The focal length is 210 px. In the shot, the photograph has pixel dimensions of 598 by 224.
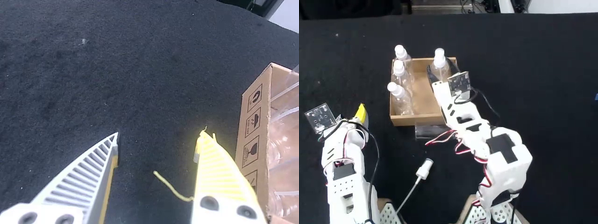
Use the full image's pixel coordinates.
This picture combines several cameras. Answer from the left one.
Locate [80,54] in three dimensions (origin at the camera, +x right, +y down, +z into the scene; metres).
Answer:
(-0.070, -0.060, 0.233)

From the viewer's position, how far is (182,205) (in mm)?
170

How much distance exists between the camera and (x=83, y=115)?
195mm

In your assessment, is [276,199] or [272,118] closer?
[276,199]

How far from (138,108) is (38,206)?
0.470ft

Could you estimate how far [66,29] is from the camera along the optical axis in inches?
9.78

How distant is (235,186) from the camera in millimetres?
88

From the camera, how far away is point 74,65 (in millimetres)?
223

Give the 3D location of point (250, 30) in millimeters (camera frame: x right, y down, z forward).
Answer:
(167, -122, 332)

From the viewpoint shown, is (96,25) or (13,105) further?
(96,25)

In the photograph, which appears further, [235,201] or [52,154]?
[52,154]

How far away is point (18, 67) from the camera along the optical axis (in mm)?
208

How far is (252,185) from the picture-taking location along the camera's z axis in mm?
150

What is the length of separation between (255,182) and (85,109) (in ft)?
0.495

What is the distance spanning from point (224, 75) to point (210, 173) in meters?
0.192

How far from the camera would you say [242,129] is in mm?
211

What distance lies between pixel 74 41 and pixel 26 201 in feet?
0.552
